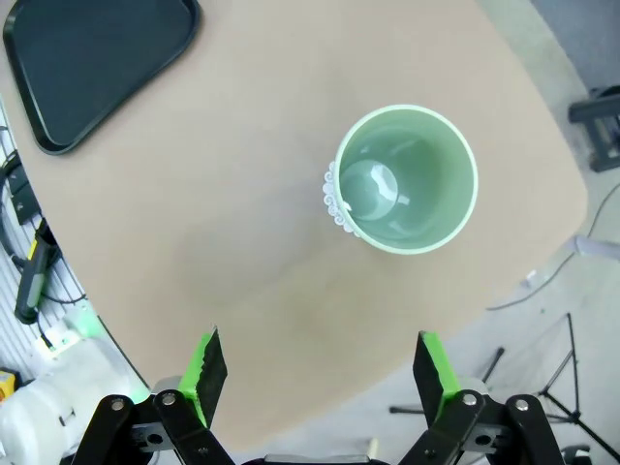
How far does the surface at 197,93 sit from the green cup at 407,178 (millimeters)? Estimated: 236 mm.
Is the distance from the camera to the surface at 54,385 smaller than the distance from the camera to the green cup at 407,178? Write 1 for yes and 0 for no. 0
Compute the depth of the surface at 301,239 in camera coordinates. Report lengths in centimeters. It's about 35.8 cm away.
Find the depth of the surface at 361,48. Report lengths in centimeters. Around 33.5 cm.
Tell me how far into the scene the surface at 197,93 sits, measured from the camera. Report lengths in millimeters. Somewhere near 341 mm.
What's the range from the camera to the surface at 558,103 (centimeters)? Around 118.9 cm.
